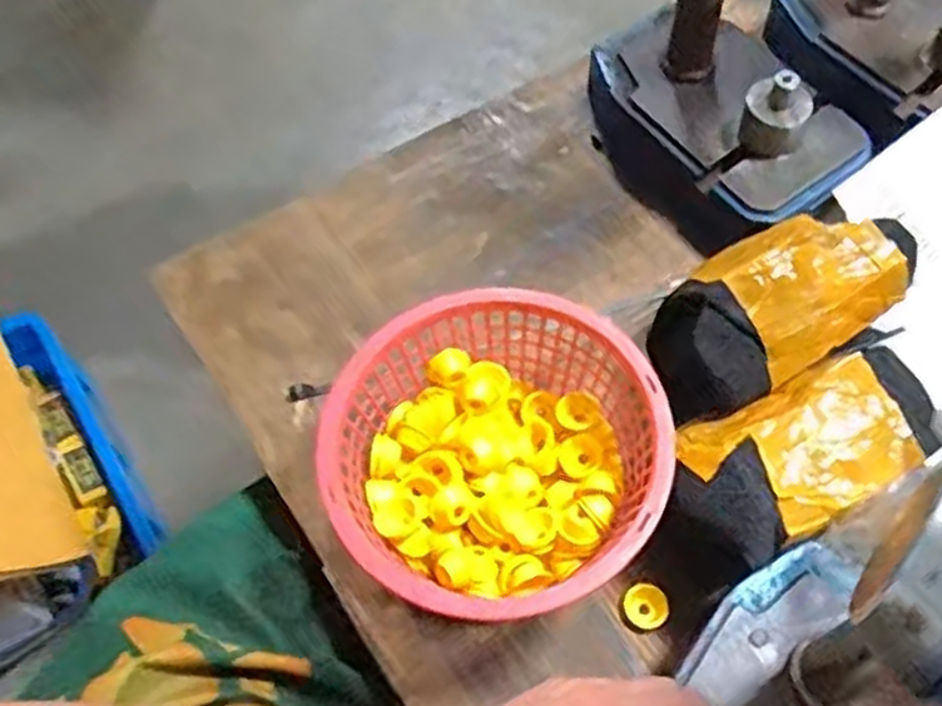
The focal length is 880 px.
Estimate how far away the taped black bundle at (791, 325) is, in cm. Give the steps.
Edges: (659, 378), (904, 227)
Real span ≈ 17.2 cm
Span in pixels = √((904 - 659)² + (378 - 227)²) = 288 px
Depth = focal length · real span / span in pixels = 880 · 17.2 / 288 = 52.6 cm
